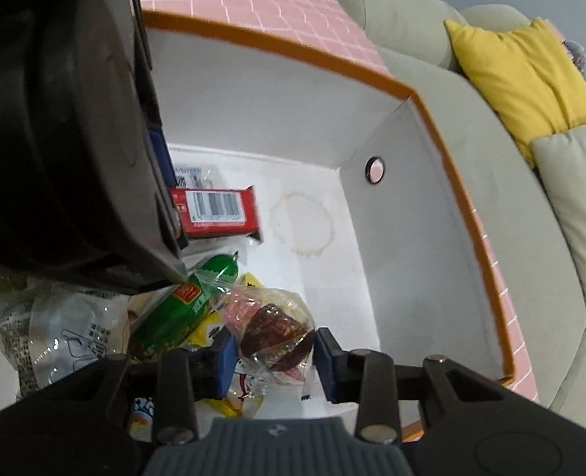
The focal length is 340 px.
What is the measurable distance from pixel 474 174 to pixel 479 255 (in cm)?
37.1

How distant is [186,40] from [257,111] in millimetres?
83

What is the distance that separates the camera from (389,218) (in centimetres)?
27.1

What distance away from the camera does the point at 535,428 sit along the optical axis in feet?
0.16

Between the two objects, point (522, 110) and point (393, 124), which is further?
point (522, 110)

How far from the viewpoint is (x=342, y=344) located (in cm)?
25.3

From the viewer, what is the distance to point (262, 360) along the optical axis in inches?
5.14

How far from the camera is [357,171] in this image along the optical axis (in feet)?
1.00

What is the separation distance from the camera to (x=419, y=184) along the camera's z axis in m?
0.24

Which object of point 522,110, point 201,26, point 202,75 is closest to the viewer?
point 201,26

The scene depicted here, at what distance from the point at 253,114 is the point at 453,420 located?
235mm

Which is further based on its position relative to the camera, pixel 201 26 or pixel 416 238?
pixel 416 238

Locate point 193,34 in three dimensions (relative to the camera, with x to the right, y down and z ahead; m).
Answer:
(-0.055, -0.117, 0.168)

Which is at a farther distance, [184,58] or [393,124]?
[393,124]

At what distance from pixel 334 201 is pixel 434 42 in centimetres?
66.8

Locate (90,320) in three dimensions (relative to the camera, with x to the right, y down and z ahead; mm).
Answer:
(-90, 36, 133)

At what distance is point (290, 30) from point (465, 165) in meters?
0.33

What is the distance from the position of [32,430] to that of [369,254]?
0.887 feet

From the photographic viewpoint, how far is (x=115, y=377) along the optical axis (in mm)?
72

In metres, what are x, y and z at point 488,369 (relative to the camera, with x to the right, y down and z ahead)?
(0.121, 0.079, 0.177)

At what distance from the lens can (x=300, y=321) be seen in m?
0.14

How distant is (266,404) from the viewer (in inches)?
8.02

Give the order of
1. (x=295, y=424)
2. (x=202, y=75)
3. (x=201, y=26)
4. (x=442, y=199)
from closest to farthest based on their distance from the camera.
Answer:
(x=295, y=424) → (x=201, y=26) → (x=202, y=75) → (x=442, y=199)
